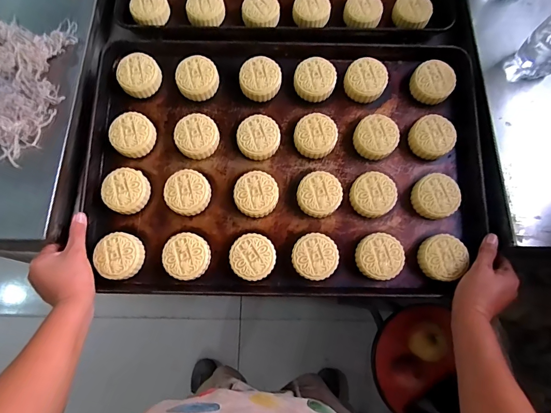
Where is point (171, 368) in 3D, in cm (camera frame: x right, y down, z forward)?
(-37.2, 57.8, 126.4)

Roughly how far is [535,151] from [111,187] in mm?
977

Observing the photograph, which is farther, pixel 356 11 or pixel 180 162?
pixel 356 11

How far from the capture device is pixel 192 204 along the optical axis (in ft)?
1.704

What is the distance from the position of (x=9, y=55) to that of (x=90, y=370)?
105.5cm

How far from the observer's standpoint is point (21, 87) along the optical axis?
51.7cm

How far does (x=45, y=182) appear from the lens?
511mm

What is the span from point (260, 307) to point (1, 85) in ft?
3.425

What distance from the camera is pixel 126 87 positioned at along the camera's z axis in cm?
56.2

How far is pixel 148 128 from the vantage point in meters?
0.549

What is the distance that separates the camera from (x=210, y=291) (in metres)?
0.524

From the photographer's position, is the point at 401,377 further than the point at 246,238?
Yes

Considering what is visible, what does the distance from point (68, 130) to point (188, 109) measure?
184 mm

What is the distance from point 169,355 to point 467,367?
3.673 ft

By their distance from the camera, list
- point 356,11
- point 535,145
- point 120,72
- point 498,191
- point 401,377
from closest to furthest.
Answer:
point 498,191 → point 120,72 → point 356,11 → point 401,377 → point 535,145

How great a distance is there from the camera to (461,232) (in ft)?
1.772

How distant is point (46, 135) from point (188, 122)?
0.216 meters

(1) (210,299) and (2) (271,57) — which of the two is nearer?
(2) (271,57)

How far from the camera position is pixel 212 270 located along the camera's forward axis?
529 millimetres

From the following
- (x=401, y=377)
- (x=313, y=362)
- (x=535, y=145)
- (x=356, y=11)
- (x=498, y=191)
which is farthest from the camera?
(x=313, y=362)

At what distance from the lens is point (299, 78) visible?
56.1 centimetres

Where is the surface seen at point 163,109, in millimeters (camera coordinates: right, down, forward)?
(-183, -159, 581)

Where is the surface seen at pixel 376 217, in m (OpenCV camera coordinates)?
(0.149, 0.016, 0.524)
